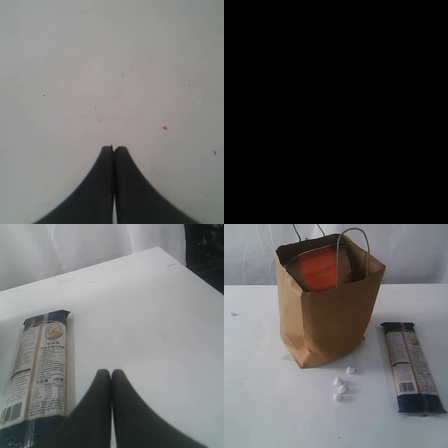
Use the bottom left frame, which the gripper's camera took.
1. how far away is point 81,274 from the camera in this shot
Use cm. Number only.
70.3
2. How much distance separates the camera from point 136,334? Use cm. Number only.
41.4
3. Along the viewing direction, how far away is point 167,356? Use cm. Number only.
35.7
